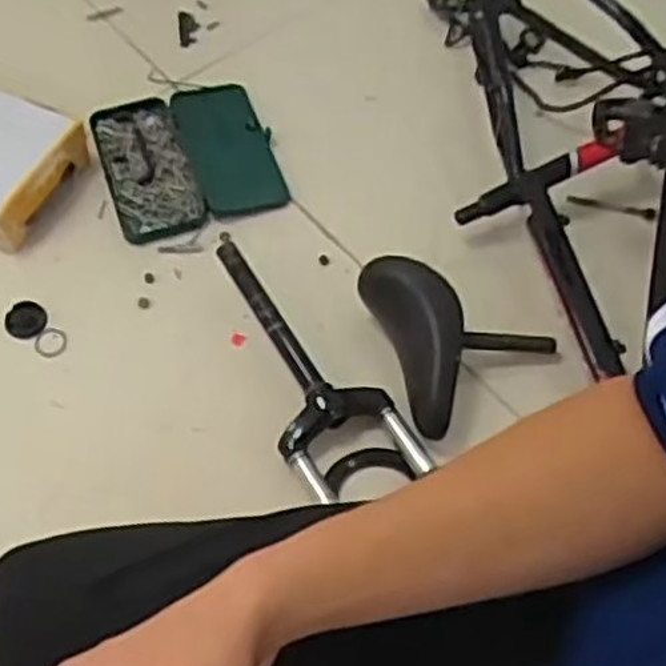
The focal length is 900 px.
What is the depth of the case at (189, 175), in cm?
130.0
